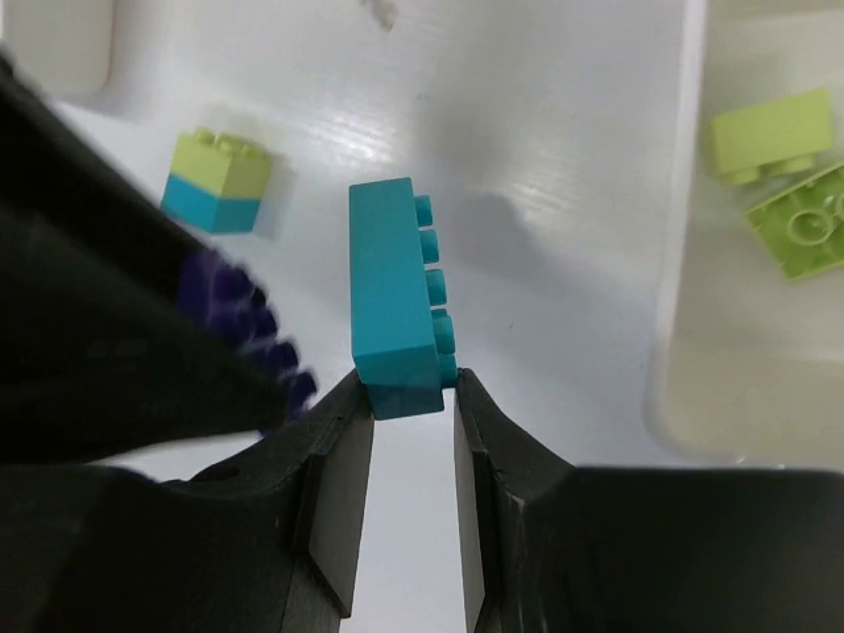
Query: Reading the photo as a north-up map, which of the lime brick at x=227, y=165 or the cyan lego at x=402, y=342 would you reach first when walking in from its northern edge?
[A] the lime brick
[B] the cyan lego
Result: [A] the lime brick
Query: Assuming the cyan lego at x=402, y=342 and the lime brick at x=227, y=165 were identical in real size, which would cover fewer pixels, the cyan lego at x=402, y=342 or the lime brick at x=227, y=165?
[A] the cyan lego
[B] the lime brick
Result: [B] the lime brick
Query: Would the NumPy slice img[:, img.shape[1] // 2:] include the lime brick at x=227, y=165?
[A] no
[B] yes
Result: [A] no
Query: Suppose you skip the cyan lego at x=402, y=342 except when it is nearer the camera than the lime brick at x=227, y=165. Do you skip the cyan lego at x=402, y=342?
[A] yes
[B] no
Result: [B] no
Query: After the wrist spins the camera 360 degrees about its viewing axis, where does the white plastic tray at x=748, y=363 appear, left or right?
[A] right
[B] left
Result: [A] right
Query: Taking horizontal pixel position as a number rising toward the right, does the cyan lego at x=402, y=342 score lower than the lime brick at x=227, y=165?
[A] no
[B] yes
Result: [A] no
